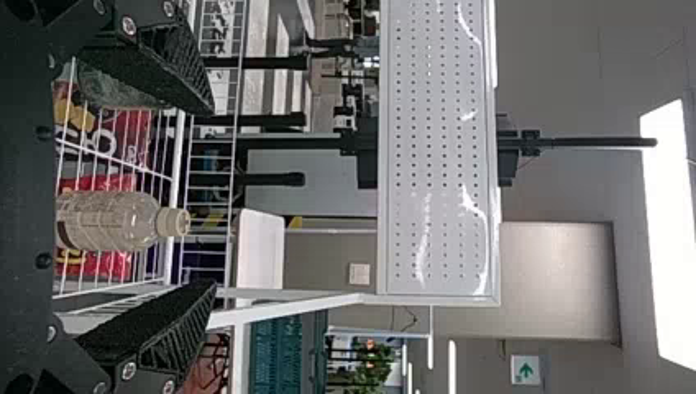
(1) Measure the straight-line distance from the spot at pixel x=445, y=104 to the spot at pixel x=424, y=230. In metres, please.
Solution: 0.22 meters.
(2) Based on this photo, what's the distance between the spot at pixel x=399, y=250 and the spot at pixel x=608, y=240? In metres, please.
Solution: 2.15 meters.
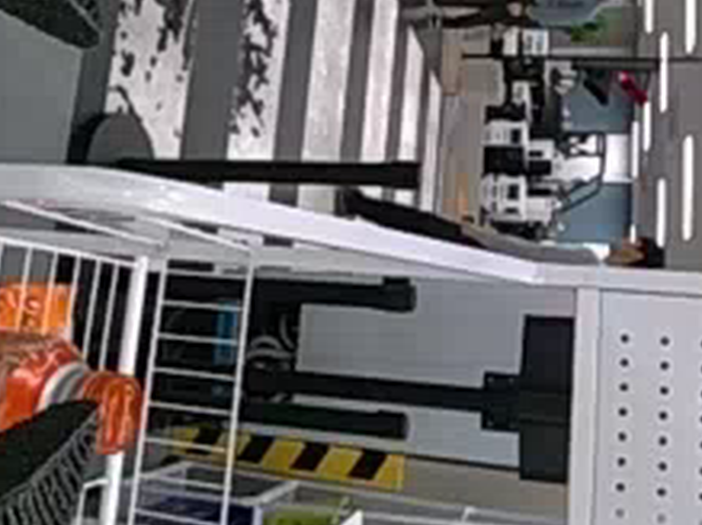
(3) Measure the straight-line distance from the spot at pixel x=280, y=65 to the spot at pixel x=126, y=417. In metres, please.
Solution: 2.92 meters.
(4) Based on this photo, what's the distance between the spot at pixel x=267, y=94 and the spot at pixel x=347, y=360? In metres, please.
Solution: 1.31 meters.
